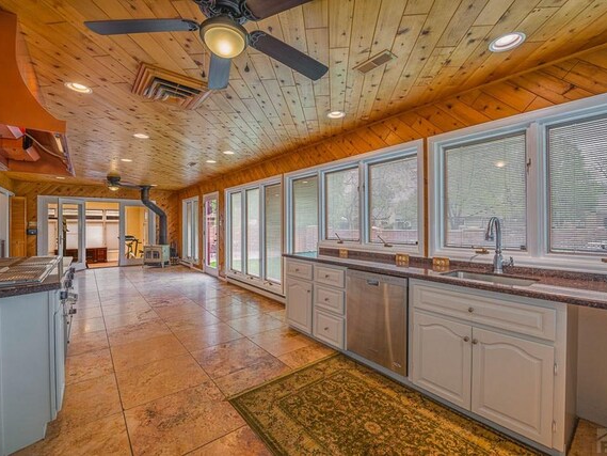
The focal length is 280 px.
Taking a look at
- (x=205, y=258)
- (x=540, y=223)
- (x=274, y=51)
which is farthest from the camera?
(x=205, y=258)

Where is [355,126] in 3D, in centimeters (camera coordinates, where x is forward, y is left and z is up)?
(334, -61, 120)

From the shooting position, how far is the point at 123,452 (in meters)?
1.62

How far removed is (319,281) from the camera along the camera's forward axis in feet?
10.1

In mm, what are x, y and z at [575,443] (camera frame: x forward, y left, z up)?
(1721, -1626, -1291)

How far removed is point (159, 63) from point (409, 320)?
106 inches

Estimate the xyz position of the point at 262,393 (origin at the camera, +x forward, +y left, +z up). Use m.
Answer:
(2.19, 0.32, -1.30)

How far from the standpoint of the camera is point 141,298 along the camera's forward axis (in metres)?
4.93

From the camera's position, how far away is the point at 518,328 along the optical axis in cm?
168

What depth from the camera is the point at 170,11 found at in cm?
153

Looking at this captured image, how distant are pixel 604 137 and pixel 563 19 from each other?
844 millimetres

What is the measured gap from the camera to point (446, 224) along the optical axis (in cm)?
272

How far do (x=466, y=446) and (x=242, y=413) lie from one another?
1.42 metres

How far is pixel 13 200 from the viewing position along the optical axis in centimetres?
672

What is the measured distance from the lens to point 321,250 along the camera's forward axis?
3.96m

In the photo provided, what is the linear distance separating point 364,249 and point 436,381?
5.29 ft

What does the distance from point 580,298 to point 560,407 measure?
2.03 feet

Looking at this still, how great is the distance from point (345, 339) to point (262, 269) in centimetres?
273

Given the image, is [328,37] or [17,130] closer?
[328,37]

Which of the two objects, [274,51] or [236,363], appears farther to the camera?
[236,363]

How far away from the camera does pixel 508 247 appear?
2.36 metres

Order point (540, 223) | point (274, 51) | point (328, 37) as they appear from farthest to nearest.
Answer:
point (540, 223) > point (328, 37) > point (274, 51)

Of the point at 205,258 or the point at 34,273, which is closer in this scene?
the point at 34,273
